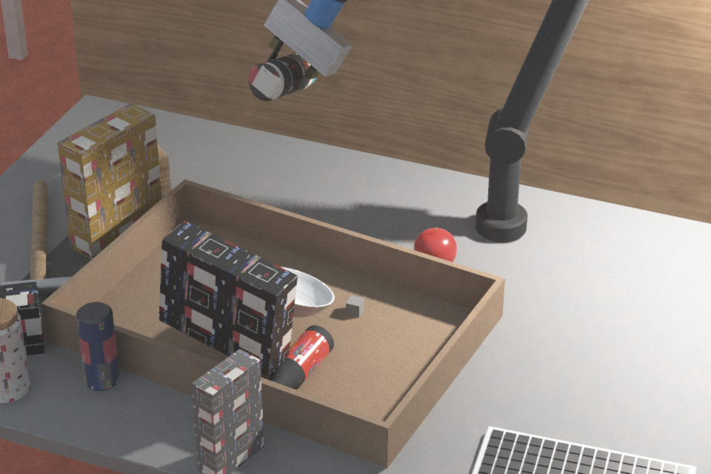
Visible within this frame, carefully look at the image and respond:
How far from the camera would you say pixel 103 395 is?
240.7cm

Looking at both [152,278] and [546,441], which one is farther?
[152,278]

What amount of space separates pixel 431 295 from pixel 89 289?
549 millimetres

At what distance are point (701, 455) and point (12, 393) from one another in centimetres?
100.9

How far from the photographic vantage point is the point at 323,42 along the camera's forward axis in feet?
8.519

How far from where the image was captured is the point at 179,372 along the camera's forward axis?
2.393m

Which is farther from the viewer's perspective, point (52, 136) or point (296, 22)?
point (52, 136)

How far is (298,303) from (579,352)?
44.5 centimetres

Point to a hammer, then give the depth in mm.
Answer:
[40,244], 2684 mm

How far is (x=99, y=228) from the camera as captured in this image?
2668 mm

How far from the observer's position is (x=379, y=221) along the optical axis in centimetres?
278.7

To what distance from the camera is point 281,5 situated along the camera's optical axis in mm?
2616

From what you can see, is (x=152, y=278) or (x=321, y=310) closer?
(x=321, y=310)

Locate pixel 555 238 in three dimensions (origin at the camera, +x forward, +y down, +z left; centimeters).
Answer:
(274.8, 0.2, -34.2)

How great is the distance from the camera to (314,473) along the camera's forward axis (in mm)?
2271

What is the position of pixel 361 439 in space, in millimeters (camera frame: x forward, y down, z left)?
(2275, 287, -9)

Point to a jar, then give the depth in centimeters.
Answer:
[278, 77], 260.2 centimeters

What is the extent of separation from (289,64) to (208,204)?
29.0 centimetres

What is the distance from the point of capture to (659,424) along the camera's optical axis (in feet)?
7.735
